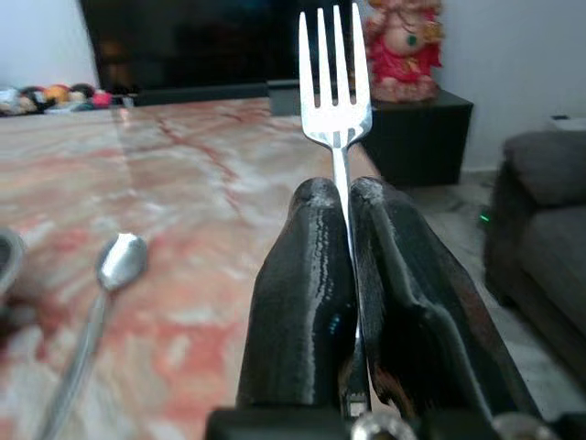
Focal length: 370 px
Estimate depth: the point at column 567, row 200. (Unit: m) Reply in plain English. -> 0.838 metres.
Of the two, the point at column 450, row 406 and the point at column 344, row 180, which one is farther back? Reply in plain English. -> the point at column 344, row 180
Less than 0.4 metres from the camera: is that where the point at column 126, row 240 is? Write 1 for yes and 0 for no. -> 1
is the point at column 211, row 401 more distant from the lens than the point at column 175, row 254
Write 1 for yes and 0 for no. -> 0
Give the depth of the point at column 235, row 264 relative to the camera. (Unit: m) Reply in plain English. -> Somewhere near 0.291 metres.
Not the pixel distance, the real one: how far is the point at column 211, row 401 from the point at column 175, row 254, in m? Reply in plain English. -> That's roughly 0.144 metres.
